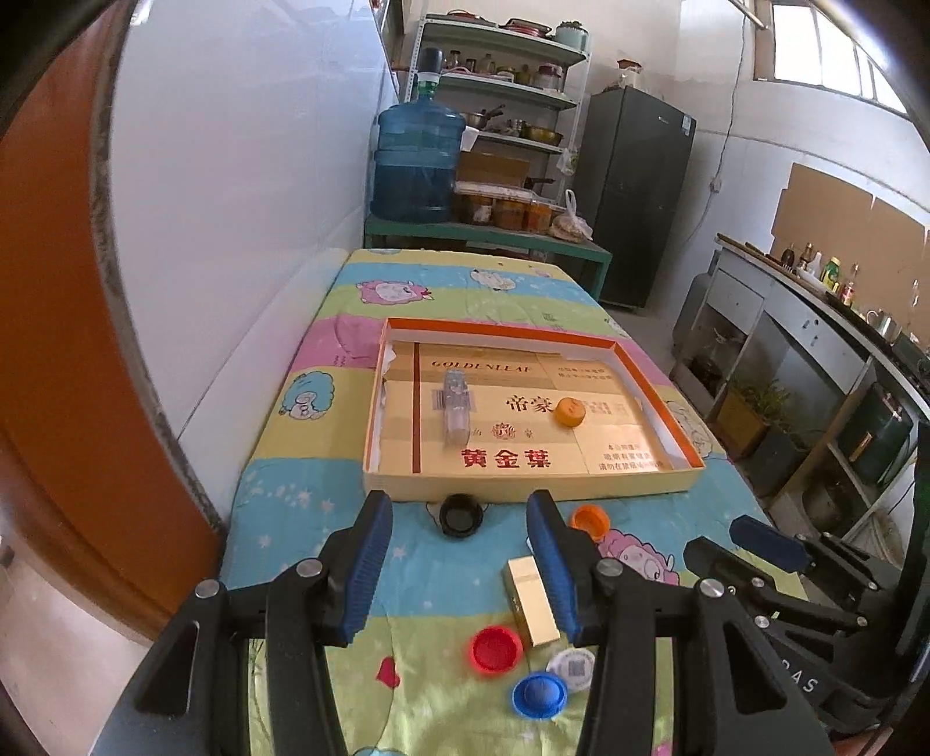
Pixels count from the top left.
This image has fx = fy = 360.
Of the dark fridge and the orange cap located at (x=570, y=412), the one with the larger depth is the dark fridge.
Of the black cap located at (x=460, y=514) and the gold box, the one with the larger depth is the black cap.
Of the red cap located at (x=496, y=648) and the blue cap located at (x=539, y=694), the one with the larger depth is the red cap.
